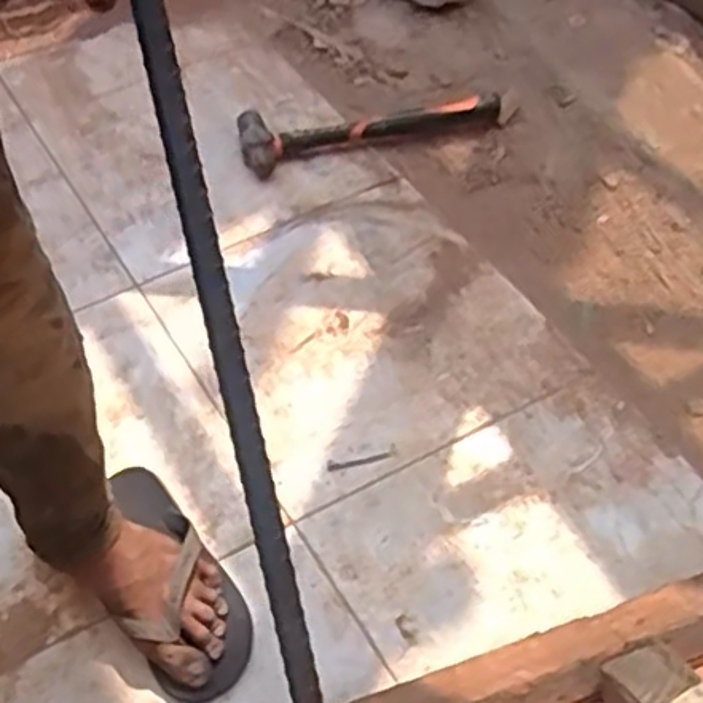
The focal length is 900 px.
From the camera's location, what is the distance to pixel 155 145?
4.268 feet

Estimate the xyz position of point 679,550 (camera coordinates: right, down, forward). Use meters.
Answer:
(0.325, 0.201, 0.918)

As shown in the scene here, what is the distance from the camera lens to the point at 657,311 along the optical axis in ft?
3.712

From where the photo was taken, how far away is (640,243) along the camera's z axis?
47.66 inches

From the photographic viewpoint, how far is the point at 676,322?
44.11 inches

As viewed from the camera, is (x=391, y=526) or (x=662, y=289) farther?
(x=662, y=289)

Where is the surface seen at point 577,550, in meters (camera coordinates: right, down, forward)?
(0.226, 0.202, 0.916)

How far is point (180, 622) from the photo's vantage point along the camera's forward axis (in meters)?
0.808

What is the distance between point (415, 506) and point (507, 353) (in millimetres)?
241

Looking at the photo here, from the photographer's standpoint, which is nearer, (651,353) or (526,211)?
(651,353)

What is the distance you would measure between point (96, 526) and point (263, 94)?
0.792 meters

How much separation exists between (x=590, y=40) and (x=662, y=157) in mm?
263

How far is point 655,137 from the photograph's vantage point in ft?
4.568

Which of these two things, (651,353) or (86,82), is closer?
(651,353)

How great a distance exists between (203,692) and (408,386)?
418mm

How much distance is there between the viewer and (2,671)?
0.816 metres

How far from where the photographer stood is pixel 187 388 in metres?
1.034

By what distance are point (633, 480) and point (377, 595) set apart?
306mm

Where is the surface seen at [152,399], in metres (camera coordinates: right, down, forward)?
(-0.230, 0.056, 1.028)

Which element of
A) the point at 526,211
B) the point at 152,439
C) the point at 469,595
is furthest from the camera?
the point at 526,211

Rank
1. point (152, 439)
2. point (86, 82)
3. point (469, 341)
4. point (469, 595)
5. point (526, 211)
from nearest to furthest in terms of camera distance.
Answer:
point (469, 595) → point (152, 439) → point (469, 341) → point (526, 211) → point (86, 82)

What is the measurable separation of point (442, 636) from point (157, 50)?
0.583 meters

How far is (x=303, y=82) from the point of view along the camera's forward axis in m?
1.401
